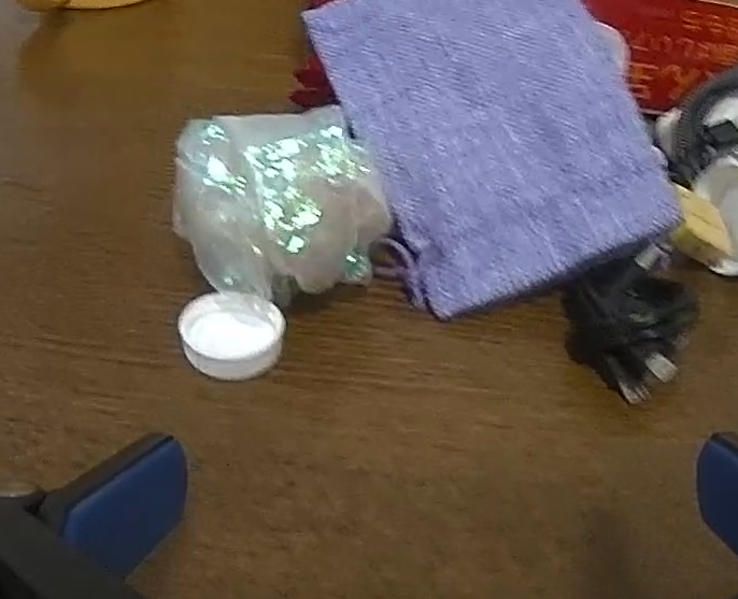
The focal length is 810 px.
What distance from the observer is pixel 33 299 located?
0.249 meters

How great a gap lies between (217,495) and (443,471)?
0.190 feet

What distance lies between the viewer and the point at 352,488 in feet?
0.653

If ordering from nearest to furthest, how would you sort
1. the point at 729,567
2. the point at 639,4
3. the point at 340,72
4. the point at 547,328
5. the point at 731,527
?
the point at 731,527
the point at 729,567
the point at 547,328
the point at 340,72
the point at 639,4

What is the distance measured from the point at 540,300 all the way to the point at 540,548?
3.90 inches

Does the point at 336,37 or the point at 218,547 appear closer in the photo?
the point at 218,547

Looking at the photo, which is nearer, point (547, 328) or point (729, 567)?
point (729, 567)

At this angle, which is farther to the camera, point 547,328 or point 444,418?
point 547,328

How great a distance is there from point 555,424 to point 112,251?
0.526ft

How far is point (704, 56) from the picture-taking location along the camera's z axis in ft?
1.180

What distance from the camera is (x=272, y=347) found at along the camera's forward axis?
229 millimetres

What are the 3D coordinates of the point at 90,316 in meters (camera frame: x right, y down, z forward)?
(-0.088, 0.006, 0.244)

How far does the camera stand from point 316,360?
235 millimetres

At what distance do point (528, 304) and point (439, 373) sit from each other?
0.152 feet

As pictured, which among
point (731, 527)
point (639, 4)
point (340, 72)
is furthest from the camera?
point (639, 4)

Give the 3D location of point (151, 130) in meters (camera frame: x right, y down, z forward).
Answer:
(-0.099, -0.074, 0.347)

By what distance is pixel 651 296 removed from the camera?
9.80 inches

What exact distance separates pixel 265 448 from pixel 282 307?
5.8 cm

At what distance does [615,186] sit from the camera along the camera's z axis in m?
0.256

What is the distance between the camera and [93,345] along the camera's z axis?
23.4cm

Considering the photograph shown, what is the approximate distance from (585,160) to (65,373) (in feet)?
0.589

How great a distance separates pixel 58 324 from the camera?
0.240 meters

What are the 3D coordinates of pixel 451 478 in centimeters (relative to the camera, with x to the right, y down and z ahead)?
(2.1, 4.6, 20.3)
